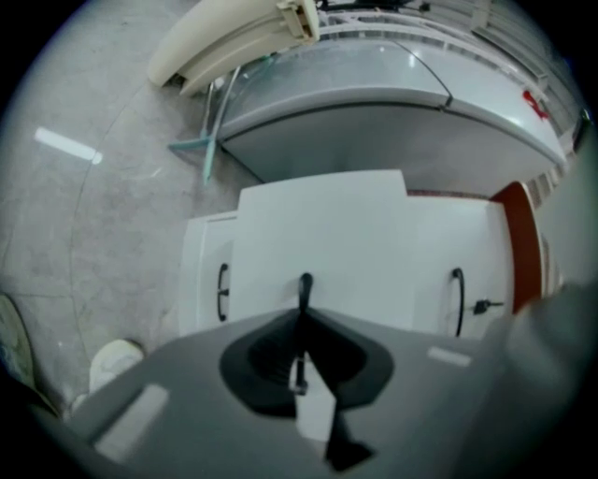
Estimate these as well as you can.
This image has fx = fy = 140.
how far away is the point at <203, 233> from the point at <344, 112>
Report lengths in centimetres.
44.4 centimetres.
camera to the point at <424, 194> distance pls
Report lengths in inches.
24.4 inches.
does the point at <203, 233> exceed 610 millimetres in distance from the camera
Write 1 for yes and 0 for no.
0
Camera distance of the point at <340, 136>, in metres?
0.344 metres.
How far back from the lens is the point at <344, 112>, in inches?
10.4 inches.
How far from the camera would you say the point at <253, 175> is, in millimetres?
579 millimetres.
